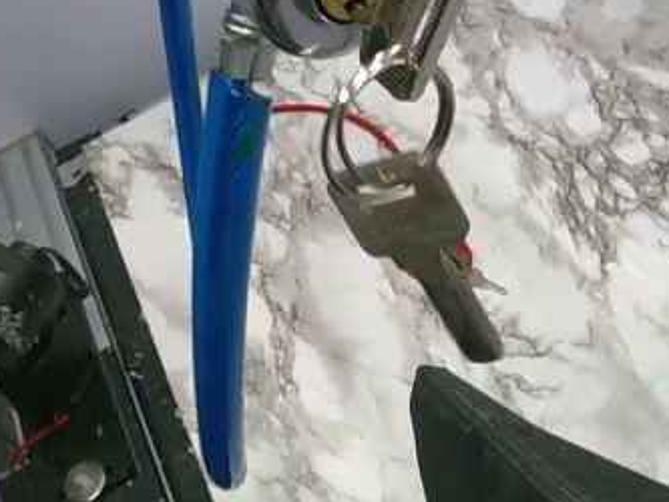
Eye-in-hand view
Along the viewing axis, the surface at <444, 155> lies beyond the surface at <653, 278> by 10 centimetres.
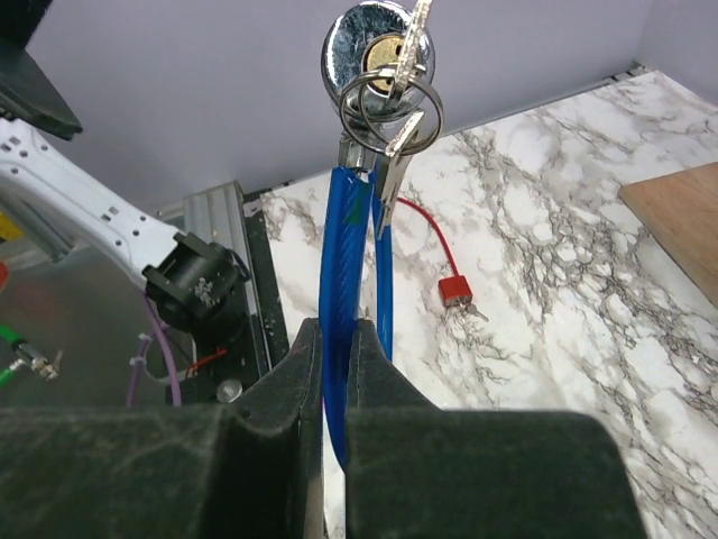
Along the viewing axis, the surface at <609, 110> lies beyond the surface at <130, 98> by 10 centimetres.
